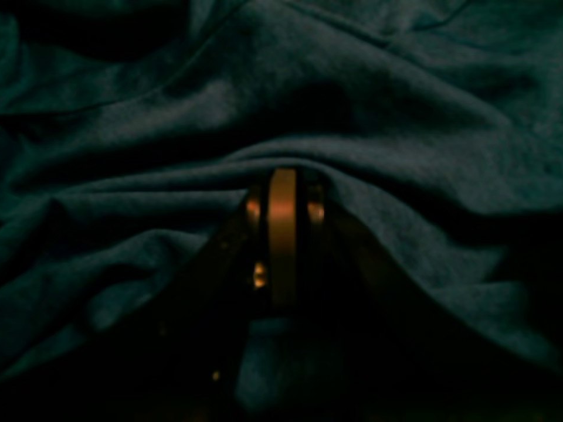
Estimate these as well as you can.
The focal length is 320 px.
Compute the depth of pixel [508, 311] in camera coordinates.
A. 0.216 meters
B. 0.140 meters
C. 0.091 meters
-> C.
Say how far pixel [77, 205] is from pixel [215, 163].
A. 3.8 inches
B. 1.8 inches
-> B.
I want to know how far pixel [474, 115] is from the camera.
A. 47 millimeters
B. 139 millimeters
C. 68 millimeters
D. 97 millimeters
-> D.
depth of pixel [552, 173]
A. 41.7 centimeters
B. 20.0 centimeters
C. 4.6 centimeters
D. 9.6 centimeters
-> D.
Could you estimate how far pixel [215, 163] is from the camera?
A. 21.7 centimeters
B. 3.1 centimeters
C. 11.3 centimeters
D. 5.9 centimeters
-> C.
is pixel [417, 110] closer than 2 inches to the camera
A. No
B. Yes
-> A.
